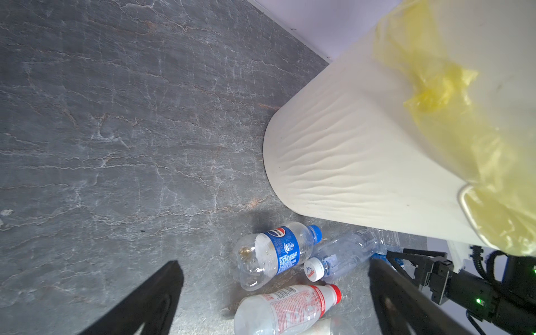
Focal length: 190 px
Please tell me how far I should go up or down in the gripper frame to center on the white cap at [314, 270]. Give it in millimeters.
Down by 196 mm.
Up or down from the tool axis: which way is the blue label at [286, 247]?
Down.
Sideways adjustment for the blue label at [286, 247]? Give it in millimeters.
Right by 23 mm.
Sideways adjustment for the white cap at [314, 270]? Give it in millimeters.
Right by 73 mm.
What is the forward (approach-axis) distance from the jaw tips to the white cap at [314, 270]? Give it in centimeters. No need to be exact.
14 cm.
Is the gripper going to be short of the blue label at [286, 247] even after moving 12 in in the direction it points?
No.
